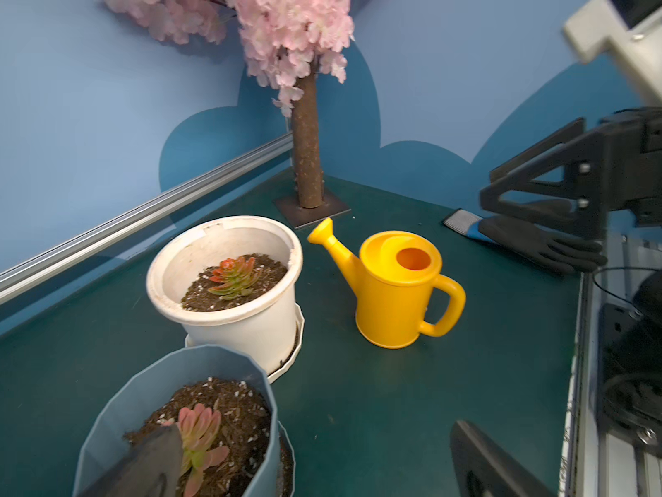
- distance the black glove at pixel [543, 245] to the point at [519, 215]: 34.2 centimeters.
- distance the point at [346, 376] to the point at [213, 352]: 17.7 centimeters.
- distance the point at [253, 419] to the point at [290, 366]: 12.5 centimeters.
